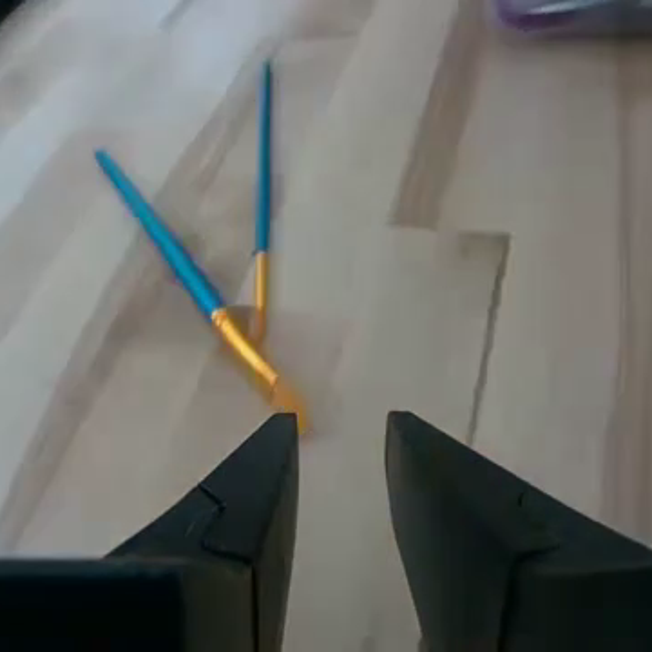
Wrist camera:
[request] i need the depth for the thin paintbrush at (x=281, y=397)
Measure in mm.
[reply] 180 mm
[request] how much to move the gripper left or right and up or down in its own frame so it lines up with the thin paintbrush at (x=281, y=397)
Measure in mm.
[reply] Left: 13 mm, down: 25 mm
